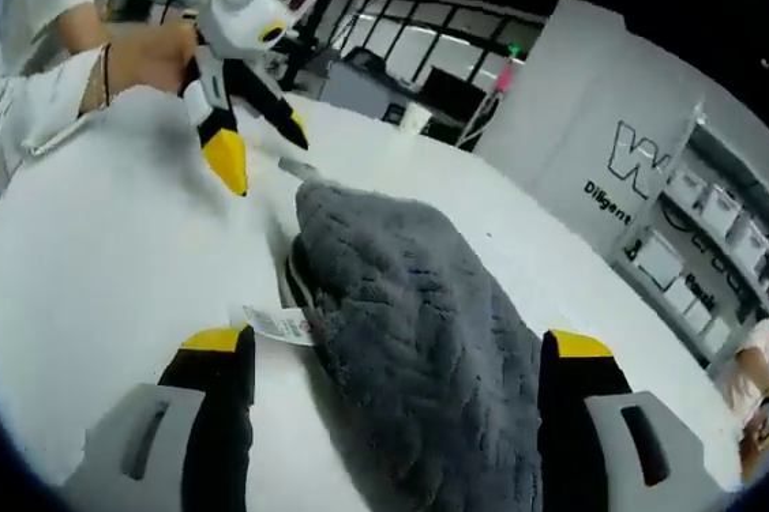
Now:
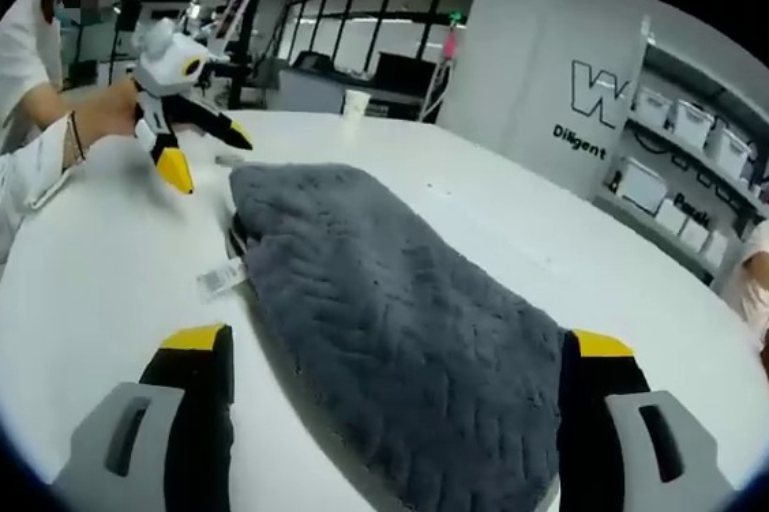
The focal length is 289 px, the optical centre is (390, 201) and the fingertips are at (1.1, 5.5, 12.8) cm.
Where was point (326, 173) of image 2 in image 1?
[411, 212]
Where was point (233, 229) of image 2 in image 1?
[292, 263]
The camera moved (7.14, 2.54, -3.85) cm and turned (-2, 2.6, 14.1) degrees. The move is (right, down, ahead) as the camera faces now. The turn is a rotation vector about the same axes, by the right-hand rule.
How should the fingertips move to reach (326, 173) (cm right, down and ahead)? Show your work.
Match in image 1: (411, 212)
Lens distortion: small
Without the rotation = (411, 212) rotated by (2, -2.6, -14.1) degrees = (399, 198)
Parallax in x = 399 - 326 = 73 px
Pixels from centre = 399 - 390 = 9 px
Depth = (focal length * move right - pixels from centre * move ahead) / parallax = (289 * 7.14 - 9 * (-3.85)) / 73 = (2063.46 - (-34.65)) / 73 = 2098.11 / 73 = 28.7 cm
Right of the camera = (x - centre x) * depth / focal length = (326 - 390) * 28.7 / 289 = -6.4 cm
Down from the camera = (y - centre y) * depth / focal length = (173 - 201) * 28.7 / 289 = -2.8 cm
Offset = (right, down, depth) - fingertips = (-6.4, -2.8, 28.7) - (1.1, 5.5, 12.8) = (-7.5, -8.3, 15.9) cm
If I closed now, would that point be between the fingertips? no
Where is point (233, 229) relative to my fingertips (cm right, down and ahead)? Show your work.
Match in image 1: (292, 263)
Lens distortion: too large to triangulate
Depth by eye ~ 22.5 cm
Right of the camera ~ -13.7 cm
Down from the camera ~ 2.5 cm
Offset = (right, down, depth) - fingertips = (-13.7, 2.5, 22.5) - (1.1, 5.5, 12.8) = (-14.8, -3.0, 9.7) cm
If I closed now, would that point be between the fingertips? no
